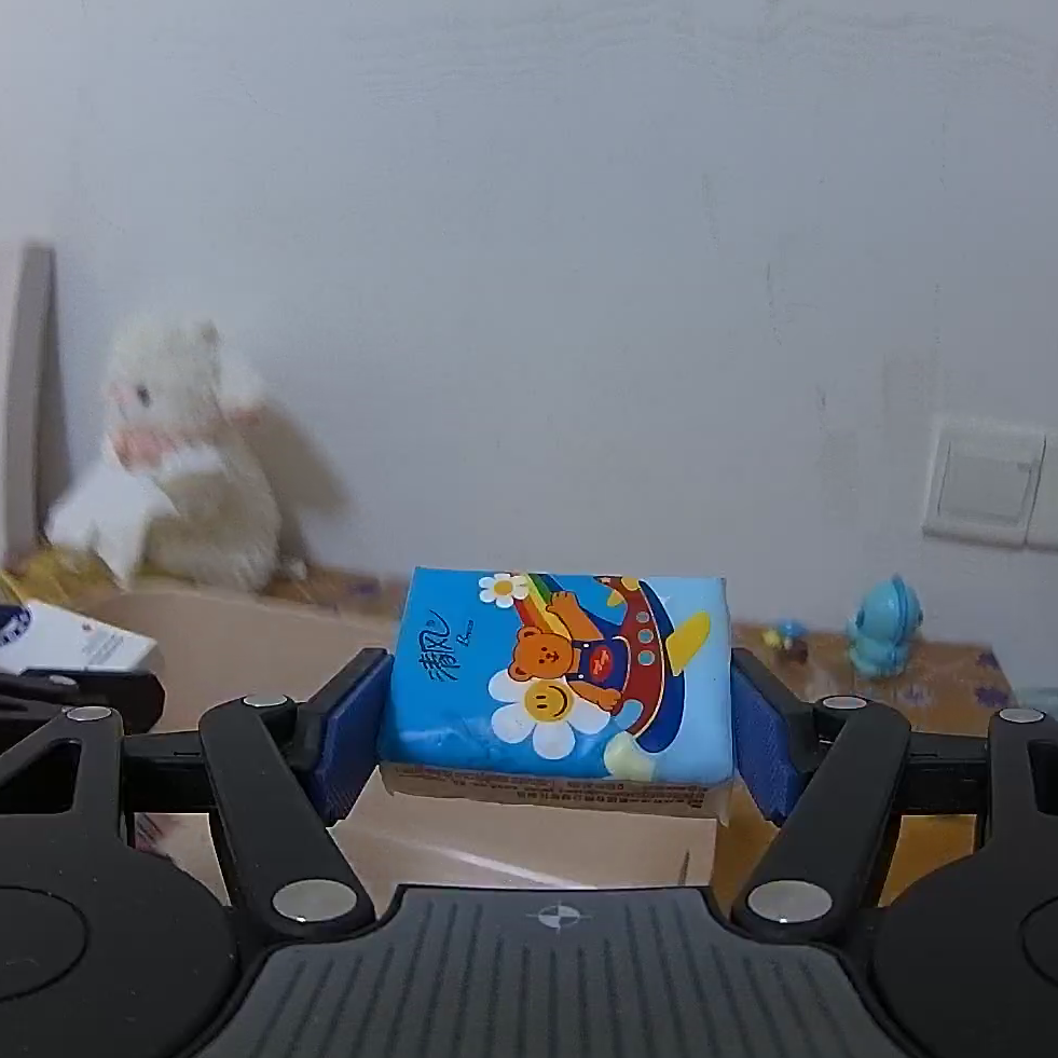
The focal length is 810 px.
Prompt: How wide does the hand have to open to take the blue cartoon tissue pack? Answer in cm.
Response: 5.2 cm.

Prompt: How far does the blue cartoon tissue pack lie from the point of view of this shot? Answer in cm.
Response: 12.1 cm.

